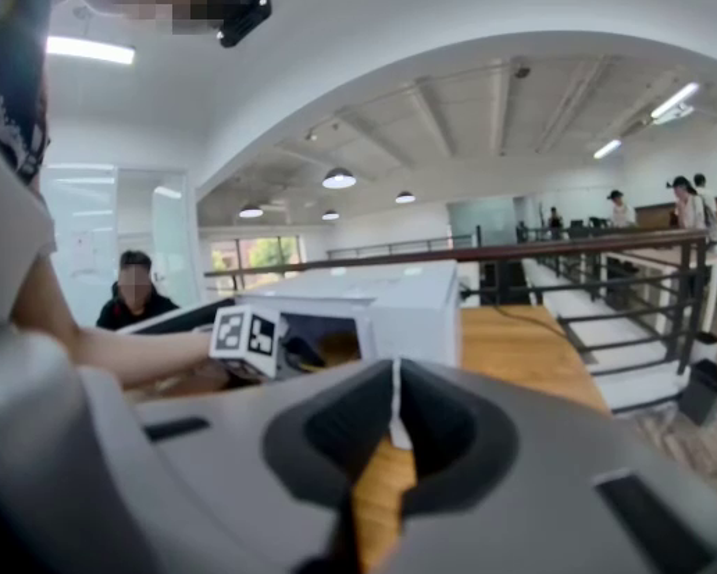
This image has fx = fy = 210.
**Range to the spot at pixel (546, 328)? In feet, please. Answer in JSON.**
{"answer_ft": 1.6}

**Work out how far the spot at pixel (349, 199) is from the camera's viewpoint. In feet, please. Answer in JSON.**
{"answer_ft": 17.6}

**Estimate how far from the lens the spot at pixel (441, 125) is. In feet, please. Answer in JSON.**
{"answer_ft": 10.6}

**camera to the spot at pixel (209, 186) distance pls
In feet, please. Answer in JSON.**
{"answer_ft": 7.8}

